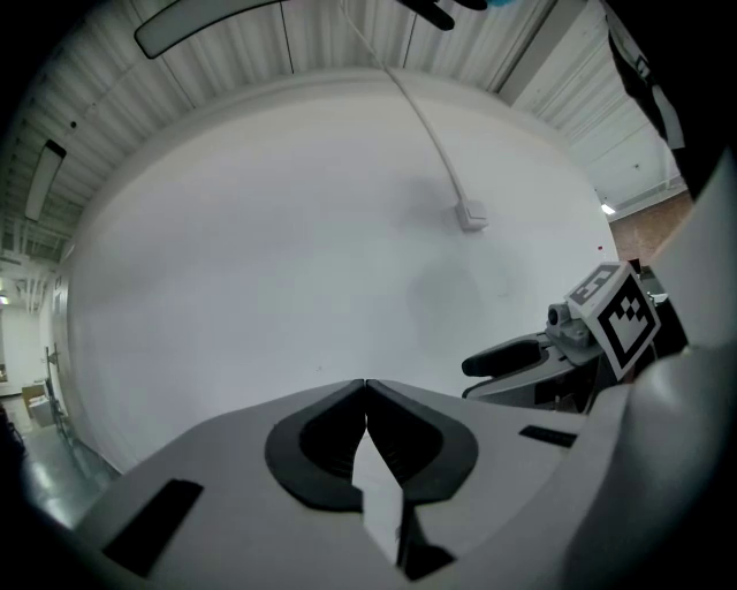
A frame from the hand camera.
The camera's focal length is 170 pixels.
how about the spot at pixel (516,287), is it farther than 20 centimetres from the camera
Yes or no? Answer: Yes
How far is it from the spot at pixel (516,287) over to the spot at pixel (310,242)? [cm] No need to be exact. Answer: 64 centimetres
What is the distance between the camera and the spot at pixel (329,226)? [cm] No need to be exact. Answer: 44 centimetres
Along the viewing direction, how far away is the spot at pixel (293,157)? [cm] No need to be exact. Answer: 45 centimetres
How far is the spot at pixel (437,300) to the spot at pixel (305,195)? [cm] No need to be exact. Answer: 47 centimetres
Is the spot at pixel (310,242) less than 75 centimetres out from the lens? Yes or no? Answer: Yes
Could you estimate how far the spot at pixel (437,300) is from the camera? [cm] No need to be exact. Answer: 44 centimetres
